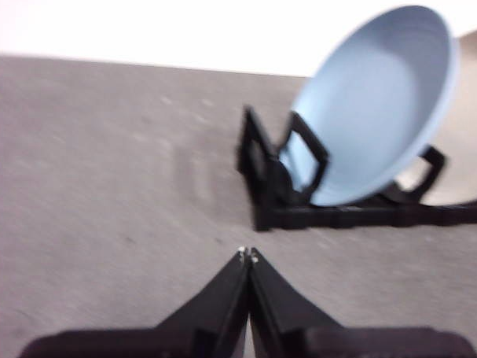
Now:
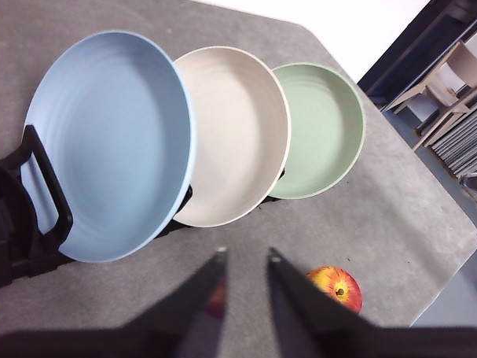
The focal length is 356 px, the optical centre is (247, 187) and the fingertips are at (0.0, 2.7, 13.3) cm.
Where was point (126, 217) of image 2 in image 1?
[374, 166]
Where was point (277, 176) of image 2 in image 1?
out of view
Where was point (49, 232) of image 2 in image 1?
[303, 190]
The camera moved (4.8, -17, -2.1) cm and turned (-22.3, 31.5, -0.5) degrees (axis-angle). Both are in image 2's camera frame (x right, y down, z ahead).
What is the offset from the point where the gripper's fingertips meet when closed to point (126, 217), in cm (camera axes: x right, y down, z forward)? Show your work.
Match in image 1: (374, 166)
Lens distortion: small
Without the rotation = (374, 166) rotated by (22.3, -31.5, 0.5) degrees = (173, 17)
Disparity in y = 17 − 217 = -200 px
Pixels from centre = 17 − 187 = -170 px
Depth = (focal length × move down − pixels from centre × move ahead) ÷ disparity = (356 × (-17) − (-170) × (-2.1)) ÷ (-200) = (-6052 − 357) ÷ (-200) = -6409 ÷ (-200) = 32.0 cm
Right of the camera = (x − centre x) × depth ÷ focal length = (126 − 247) × 32.0 ÷ 356 = -10.9 cm
Down from the camera = (y − centre y) × depth ÷ focal length = (217 − 187) × 32.0 ÷ 356 = 2.7 cm
Offset = (right, down, depth) − fingertips = (-10.9, 2.7, 32.0) − (0.0, 2.7, 13.3) = (-10.9, 0.0, 18.7) cm
Between the fingers? no
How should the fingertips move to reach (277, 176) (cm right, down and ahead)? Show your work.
Match in image 1: out of view, so can't triangulate
Depth ≈ 35.5 cm
Right of the camera = (x − centre x) × depth ÷ focal length = (277 − 247) × 35.5 ÷ 356 = 3.0 cm
Down from the camera = (y − centre y) × depth ÷ focal length = (176 − 187) × 35.5 ÷ 356 = -1.1 cm
Offset = (right, down, depth) − fingertips = (3.0, -1.1, 35.5) − (0.0, 2.7, 13.3) = (3.0, -3.8, 22.2) cm
Between the fingers? no
